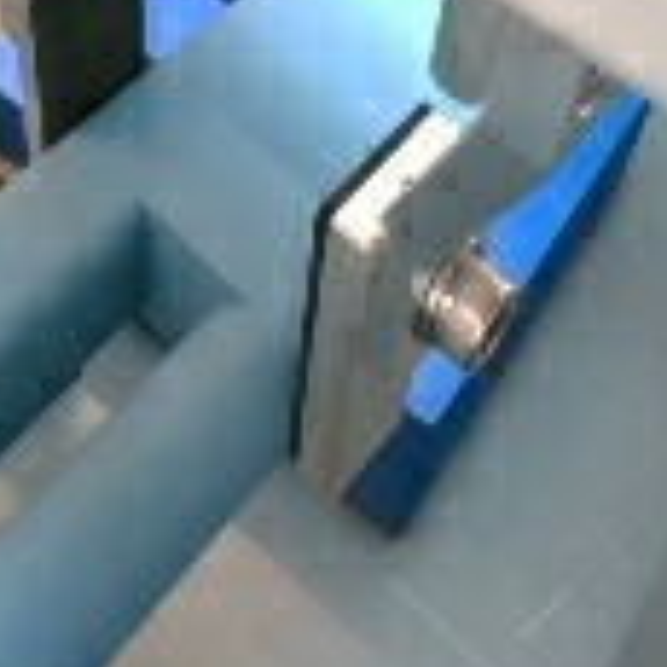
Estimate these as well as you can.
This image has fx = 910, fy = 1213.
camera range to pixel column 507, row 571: 34.8 centimeters.
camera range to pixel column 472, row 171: 11.6 centimeters.
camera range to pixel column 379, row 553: 34.0 centimeters.
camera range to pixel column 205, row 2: 42.6 centimeters.
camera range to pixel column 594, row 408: 40.2 centimeters.
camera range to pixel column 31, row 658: 10.3 centimeters.
